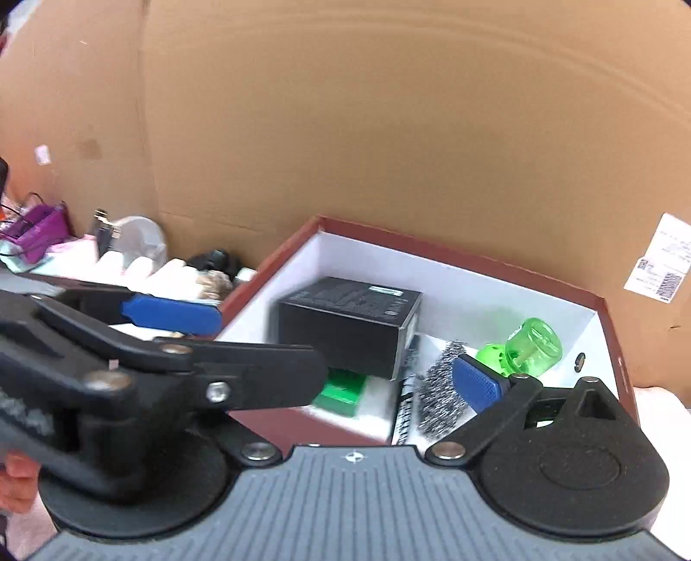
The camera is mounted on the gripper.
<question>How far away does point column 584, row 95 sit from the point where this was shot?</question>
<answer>16.4 centimeters</answer>
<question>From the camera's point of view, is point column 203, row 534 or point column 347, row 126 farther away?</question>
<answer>point column 347, row 126</answer>
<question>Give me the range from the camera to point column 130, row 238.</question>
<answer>35.6 centimeters</answer>
